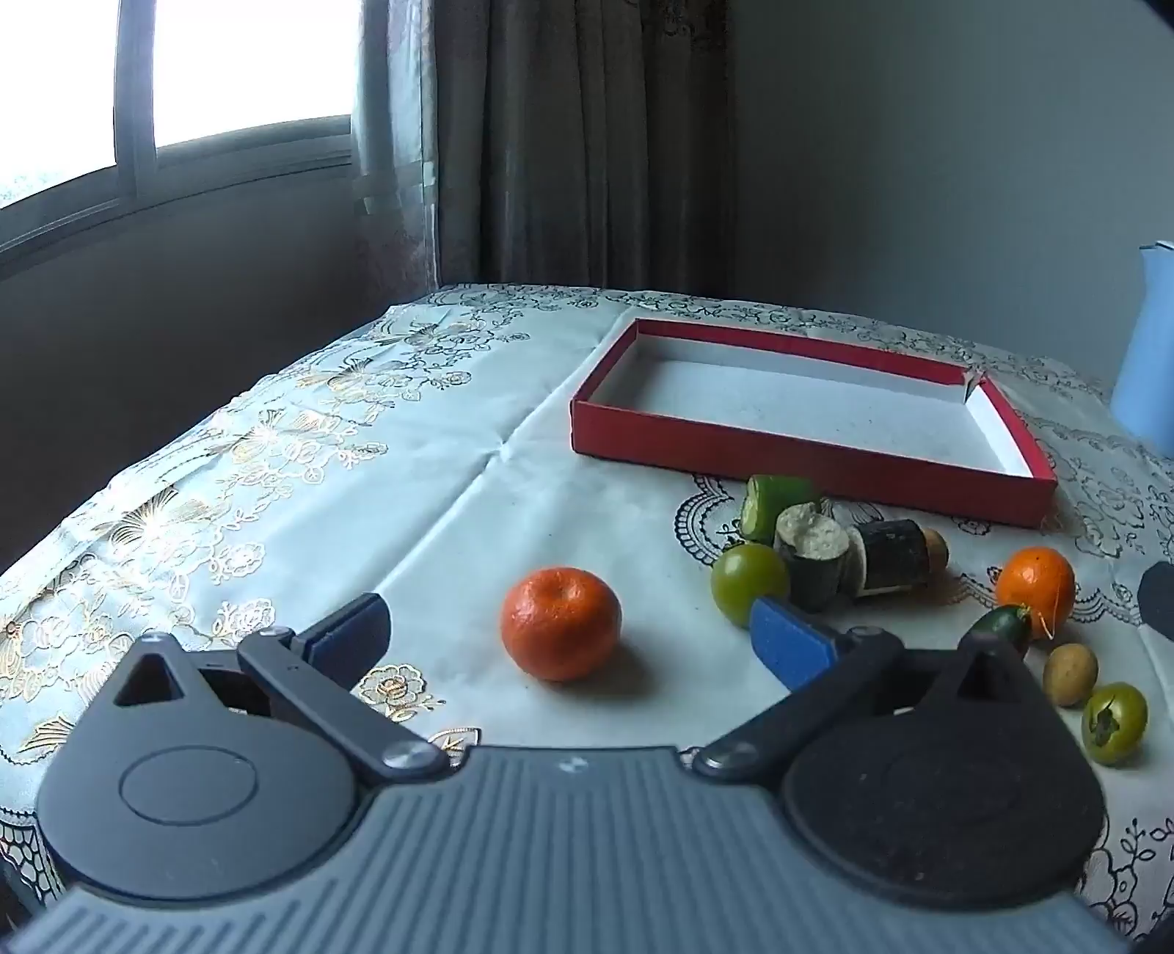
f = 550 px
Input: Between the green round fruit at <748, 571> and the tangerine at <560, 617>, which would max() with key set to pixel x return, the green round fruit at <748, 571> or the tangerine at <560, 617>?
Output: The green round fruit.
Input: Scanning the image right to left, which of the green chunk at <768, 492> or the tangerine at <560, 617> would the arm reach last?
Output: The tangerine.
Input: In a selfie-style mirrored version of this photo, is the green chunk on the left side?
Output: Yes.
